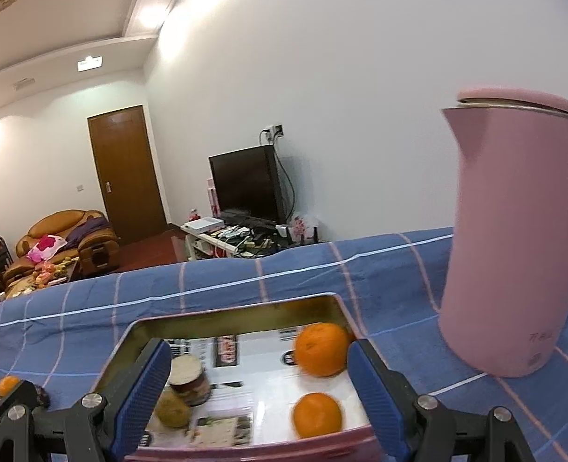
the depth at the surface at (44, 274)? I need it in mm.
The surface at (44, 274) sits about 1469 millimeters away.
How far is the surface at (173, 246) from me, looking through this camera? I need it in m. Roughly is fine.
About 3.49 meters.
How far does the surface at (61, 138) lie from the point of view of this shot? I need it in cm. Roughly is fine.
Maybe 306 centimeters.
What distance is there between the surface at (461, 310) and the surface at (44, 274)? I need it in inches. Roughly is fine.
Straight line: 87 inches.
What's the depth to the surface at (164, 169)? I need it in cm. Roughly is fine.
It's roughly 382 centimeters from the lens.
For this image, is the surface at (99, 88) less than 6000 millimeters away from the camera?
yes
